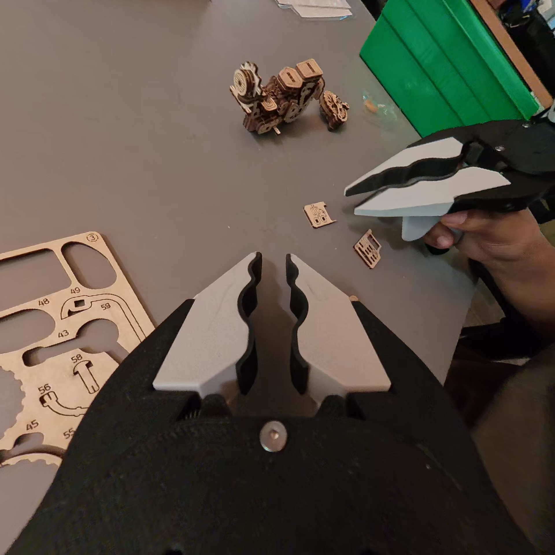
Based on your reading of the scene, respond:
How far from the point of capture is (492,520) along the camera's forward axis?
4.2 centimetres

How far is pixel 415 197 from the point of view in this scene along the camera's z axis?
0.555ft

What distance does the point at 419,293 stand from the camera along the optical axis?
24.9 centimetres

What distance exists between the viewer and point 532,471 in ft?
0.57

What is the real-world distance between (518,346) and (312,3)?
0.59m

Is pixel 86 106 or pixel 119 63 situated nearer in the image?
pixel 86 106

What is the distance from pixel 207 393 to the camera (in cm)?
6.3

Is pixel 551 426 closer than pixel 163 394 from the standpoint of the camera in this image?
No

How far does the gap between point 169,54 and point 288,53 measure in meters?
0.16

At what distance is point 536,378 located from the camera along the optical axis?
0.754 feet

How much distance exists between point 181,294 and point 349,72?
0.41 m

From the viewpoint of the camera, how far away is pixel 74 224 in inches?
4.90

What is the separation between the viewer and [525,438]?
192mm

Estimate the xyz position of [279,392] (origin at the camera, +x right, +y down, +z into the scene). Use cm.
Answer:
(0.1, 7.3, 14.7)

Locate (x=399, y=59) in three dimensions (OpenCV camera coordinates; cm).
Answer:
(18.3, -32.5, 34.8)

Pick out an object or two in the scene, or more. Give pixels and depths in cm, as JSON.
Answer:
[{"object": "pale laser-cut plywood sheet", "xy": [60, 324], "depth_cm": 10.8}]

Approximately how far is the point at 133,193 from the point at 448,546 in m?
0.18

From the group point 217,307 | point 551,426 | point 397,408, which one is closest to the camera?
point 397,408
